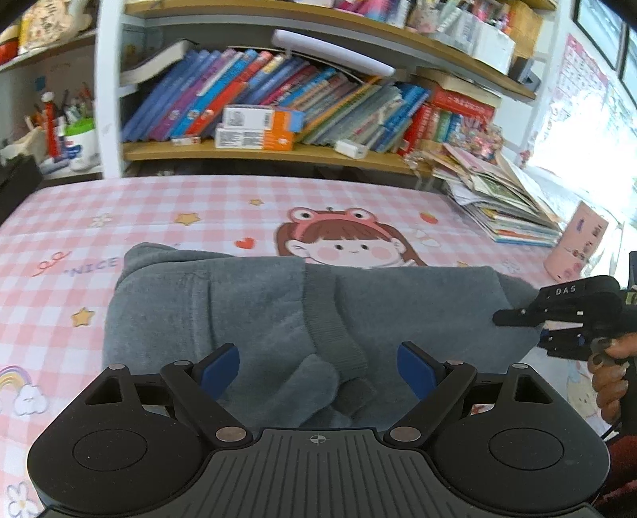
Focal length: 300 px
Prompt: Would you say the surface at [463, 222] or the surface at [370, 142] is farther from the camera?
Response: The surface at [370, 142].

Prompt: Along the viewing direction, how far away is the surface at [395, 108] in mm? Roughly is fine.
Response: Approximately 552 mm.

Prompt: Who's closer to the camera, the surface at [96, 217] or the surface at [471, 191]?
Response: The surface at [96, 217].

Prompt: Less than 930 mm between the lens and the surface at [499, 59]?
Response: Yes.

